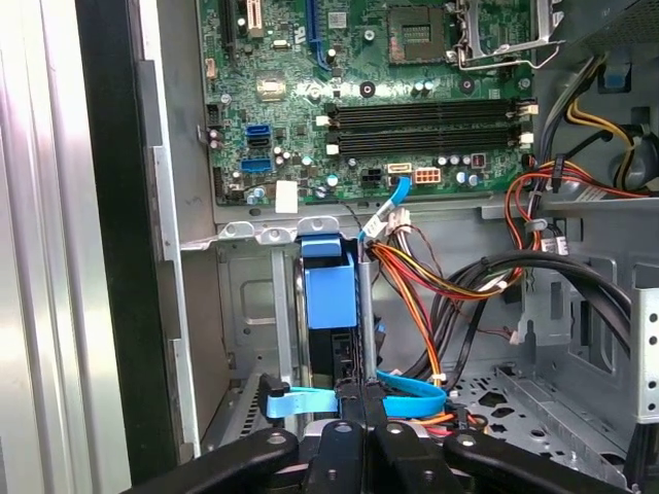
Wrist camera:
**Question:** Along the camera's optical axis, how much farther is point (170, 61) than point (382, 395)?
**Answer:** 0.090 m.

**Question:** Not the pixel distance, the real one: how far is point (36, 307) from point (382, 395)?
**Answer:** 0.322 m.

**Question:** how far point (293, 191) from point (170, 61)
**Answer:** 0.107 m.

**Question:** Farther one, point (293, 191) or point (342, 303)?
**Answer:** Point (293, 191).

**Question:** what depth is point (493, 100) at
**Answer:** 0.307 m.

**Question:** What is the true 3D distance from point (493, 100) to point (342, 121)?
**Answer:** 0.116 m.

